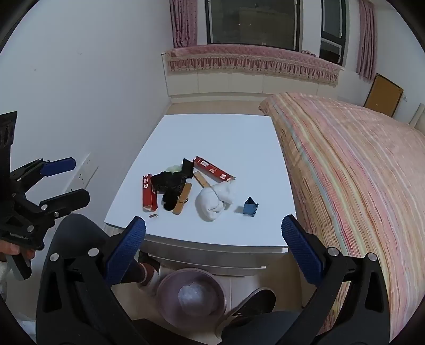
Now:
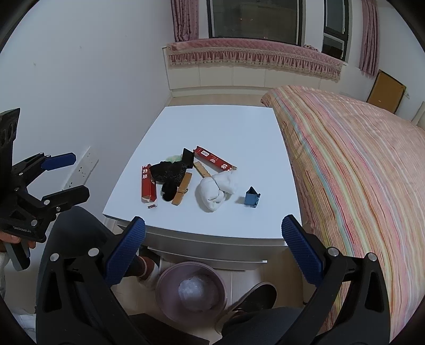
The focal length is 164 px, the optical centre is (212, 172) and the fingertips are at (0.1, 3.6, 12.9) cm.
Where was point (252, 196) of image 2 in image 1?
[251, 206]
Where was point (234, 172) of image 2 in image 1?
[233, 182]
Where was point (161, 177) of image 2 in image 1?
[162, 187]
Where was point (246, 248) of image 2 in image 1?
[245, 255]
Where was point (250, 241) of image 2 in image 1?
[249, 249]
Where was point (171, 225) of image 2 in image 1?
[172, 234]
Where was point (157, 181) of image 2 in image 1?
[158, 190]
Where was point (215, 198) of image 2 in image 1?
[215, 208]
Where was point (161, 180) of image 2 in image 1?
[162, 189]
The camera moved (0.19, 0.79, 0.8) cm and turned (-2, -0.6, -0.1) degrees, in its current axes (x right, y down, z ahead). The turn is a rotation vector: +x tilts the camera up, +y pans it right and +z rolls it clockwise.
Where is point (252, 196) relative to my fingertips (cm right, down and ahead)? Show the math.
Match in image 1: (251, 206)
Lens distortion: small
With the camera's turn undone = (251, 206) rotated by (2, 0.6, 0.1) degrees = (253, 200)
Disparity in y = 200 − 196 = 4 px, too small to triangulate
Estimated depth ≈ 23.3 cm
Right of the camera ≈ 5.9 cm
Down from the camera ≈ 3.6 cm
From the fingertips = (right, down, depth) − fingertips = (5.9, 3.6, 23.3) − (0.1, 3.6, 12.9) = (5.8, 0.0, 10.4) cm
Would closing now pinch that exact spot? no
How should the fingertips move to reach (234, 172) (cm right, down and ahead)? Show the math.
Match in image 1: (233, 182)
Lens distortion: small
With the camera's turn undone = (233, 182) rotated by (2, 0.6, 0.1) degrees = (235, 176)
Disparity in y = 176 − 172 = 4 px, too small to triangulate
Estimated depth ≈ 29.7 cm
Right of the camera ≈ 4.2 cm
Down from the camera ≈ 0.0 cm
From the fingertips = (right, down, depth) − fingertips = (4.2, 0.0, 29.7) − (0.1, 3.6, 12.9) = (4.1, -3.6, 16.8) cm
Would closing now pinch that exact spot? no
